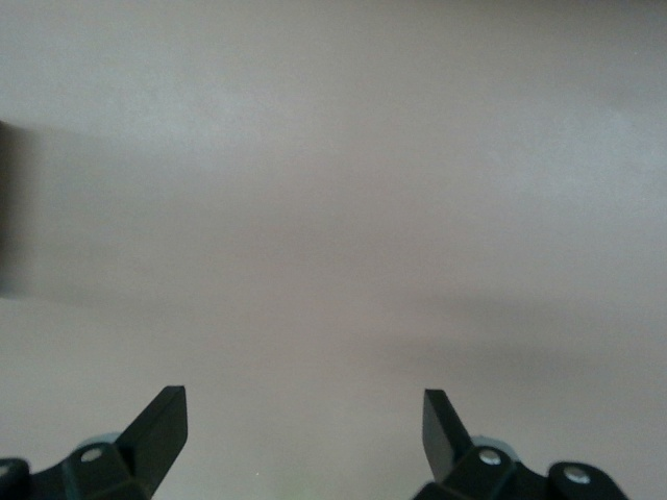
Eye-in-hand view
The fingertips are 16.4 inches off the table.
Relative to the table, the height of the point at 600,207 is 0.0 inches.
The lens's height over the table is 22.3 inches.
